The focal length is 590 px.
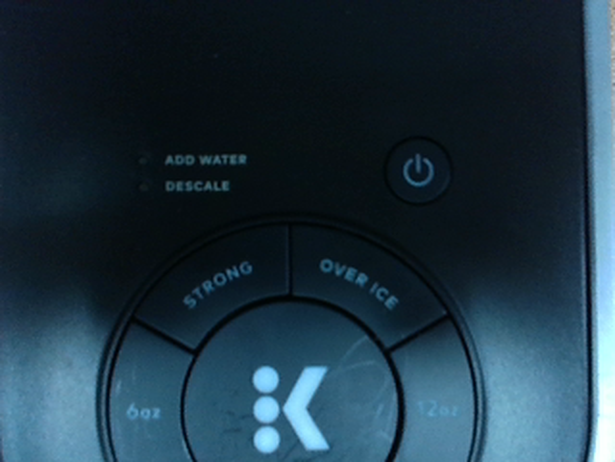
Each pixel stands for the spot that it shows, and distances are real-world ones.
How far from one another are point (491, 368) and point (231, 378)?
0.047 meters

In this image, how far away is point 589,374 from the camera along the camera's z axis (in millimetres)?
107

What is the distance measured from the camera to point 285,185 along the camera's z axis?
0.350 ft

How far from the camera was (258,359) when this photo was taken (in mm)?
105

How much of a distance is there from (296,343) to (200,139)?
1.60 inches

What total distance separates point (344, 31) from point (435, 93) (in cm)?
2.0

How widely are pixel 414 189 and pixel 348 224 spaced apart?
0.044 feet

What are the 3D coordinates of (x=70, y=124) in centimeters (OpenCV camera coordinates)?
(-4.4, -1.9, 10.7)

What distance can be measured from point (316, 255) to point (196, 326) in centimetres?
2.5

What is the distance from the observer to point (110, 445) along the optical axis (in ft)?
0.348

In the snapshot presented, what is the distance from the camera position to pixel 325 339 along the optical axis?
0.105 metres

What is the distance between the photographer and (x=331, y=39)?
107 mm

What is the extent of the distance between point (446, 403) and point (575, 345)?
26mm

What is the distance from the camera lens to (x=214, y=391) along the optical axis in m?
0.105

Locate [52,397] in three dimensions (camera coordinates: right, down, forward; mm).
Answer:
(-47, 30, 106)

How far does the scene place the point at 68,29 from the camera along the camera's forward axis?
0.350 ft

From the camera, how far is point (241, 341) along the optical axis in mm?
105

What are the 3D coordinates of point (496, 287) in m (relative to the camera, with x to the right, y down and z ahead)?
(0.032, 0.010, 0.107)
